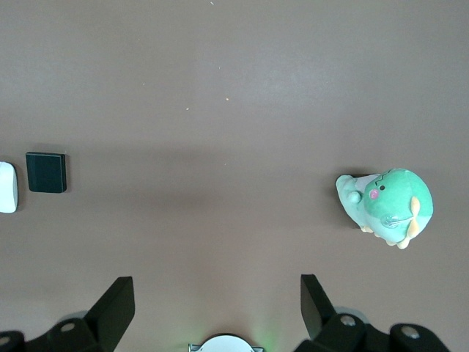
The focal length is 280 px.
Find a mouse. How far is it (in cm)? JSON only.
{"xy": [6, 188], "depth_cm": 59.2}
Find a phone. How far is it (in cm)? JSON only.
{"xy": [46, 171], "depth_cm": 58.6}
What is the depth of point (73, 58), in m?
0.552
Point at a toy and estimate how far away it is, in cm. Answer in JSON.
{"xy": [386, 204], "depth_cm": 45.5}
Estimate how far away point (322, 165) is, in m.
0.605
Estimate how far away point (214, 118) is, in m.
0.581
